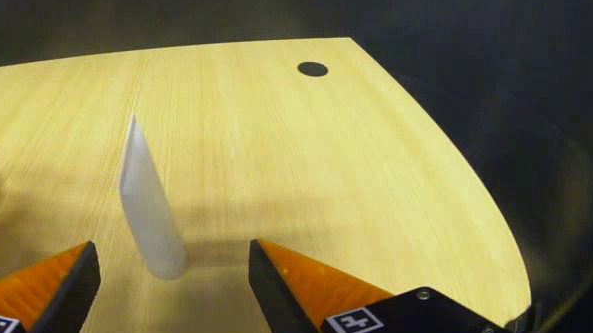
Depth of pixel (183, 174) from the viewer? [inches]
13.9 in
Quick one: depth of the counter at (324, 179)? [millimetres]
371 mm
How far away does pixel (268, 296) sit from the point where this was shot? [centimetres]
13.0 cm
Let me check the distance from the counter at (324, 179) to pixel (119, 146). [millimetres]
266 mm
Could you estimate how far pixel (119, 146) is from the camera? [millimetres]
375 mm
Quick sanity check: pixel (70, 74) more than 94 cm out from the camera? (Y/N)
N
